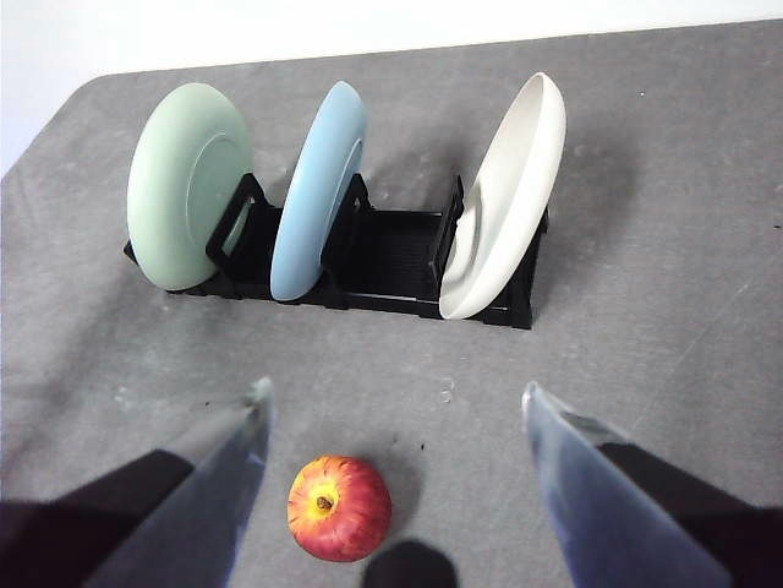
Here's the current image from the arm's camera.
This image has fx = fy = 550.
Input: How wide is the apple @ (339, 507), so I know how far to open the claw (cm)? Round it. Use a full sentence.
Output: The apple @ (339, 507) is approximately 7cm in width.
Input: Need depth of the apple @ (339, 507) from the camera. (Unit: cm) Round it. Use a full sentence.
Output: The distance from the camera to the apple @ (339, 507) is 37cm.
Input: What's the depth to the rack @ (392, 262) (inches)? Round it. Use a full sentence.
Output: The rack @ (392, 262) appears at a camera distance of 22in.
